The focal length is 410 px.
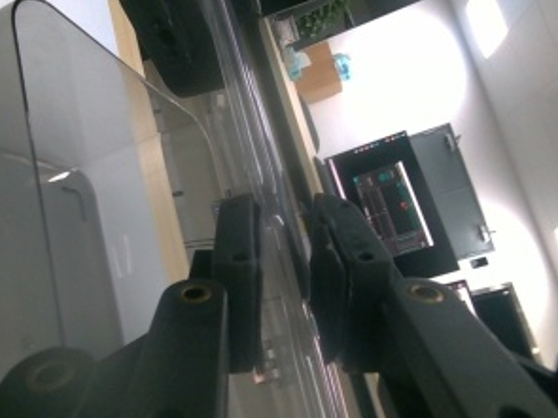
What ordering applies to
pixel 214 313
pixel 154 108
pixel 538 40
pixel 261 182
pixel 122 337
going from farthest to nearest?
pixel 538 40
pixel 122 337
pixel 154 108
pixel 261 182
pixel 214 313

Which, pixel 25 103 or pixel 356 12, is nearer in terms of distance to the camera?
pixel 25 103

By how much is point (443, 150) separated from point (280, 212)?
452.4 centimetres

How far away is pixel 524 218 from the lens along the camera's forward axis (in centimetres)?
409.3

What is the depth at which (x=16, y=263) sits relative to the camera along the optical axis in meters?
0.213

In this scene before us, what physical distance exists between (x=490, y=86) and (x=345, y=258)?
4687 millimetres

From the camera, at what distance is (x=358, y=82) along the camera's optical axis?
4.387m

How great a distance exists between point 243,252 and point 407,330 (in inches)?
1.24

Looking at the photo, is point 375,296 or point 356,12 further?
point 356,12

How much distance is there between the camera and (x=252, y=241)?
0.082m

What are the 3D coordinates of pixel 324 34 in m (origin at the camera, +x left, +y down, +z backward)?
(-0.505, -1.967, -4.658)

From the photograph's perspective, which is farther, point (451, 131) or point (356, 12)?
point (356, 12)

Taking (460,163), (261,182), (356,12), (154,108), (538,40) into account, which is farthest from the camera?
(356,12)

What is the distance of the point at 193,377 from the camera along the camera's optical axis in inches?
2.01

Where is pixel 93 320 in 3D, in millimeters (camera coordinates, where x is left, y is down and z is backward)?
(121, 73, -259)

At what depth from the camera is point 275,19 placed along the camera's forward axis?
5.948 ft

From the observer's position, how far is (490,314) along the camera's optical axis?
3768 mm

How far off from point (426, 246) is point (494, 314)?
2.586 metres

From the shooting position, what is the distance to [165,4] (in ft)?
0.332

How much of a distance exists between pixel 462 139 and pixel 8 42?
4.547 meters

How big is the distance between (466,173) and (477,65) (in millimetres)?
1085

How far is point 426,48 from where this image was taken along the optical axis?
170.04 inches

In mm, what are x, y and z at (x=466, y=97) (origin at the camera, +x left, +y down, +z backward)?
(-1857, -1115, -4223)
